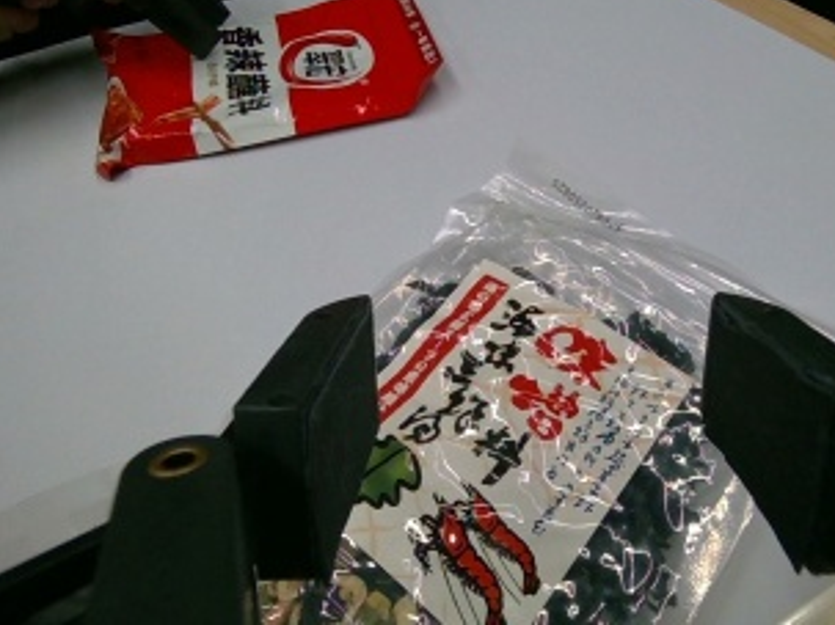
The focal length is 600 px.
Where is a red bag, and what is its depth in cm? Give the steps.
Position in the image: (326, 67)
Edges: (105, 108), (427, 31)
Size in the image = sqrt((427 - 105)^2 + (108 - 31)^2) = 331 px
True size: about 20.4 cm
Depth = focal length * true size / size in the image = 600 * 20.4 / 331 = 37.0 cm
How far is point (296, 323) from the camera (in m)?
0.274
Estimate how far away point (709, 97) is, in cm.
36.8
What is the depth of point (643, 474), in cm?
20.2
